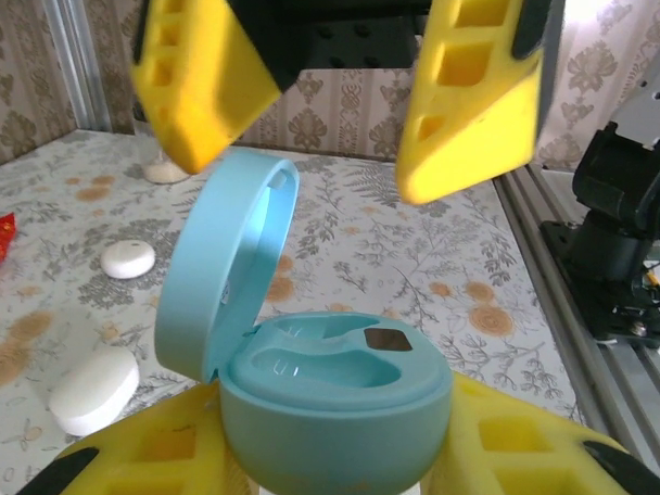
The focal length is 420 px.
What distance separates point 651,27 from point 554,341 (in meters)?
0.496

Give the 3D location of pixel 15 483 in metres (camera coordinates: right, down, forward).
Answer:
(-0.182, 0.137, 0.246)

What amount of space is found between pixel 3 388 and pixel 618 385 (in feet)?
1.494

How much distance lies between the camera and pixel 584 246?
1.383 feet

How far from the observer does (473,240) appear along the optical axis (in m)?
0.492

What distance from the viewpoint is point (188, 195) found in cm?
55.2

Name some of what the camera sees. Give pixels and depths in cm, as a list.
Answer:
- open blue charging case (333, 398): 5.6 cm

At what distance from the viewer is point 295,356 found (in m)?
0.072

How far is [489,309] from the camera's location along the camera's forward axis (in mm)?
392

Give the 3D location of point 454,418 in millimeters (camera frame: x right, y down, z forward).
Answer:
(19, 27, 66)

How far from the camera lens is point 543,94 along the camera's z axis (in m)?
0.092

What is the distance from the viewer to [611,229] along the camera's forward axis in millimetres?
398

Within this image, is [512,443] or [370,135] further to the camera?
[370,135]

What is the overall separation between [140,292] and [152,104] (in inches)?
11.67

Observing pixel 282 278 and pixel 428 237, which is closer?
pixel 282 278

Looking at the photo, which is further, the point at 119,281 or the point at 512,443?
the point at 119,281

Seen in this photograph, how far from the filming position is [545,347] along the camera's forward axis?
0.356 meters

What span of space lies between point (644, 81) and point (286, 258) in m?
0.354
